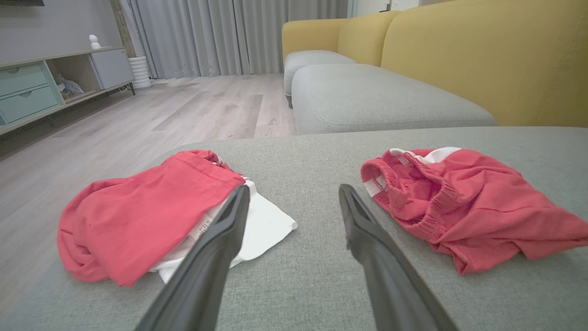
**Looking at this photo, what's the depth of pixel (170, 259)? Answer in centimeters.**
19.8 cm

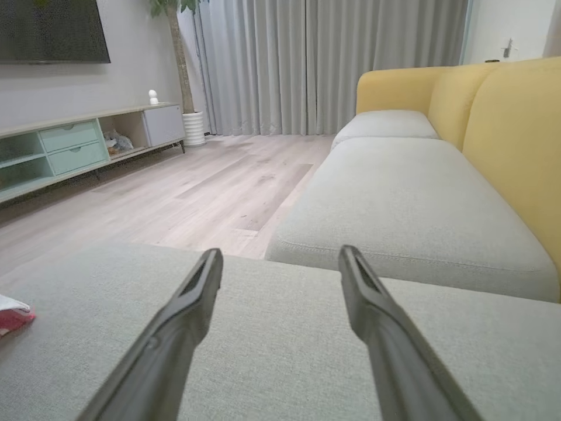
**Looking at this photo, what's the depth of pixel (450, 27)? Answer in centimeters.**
289.0 cm

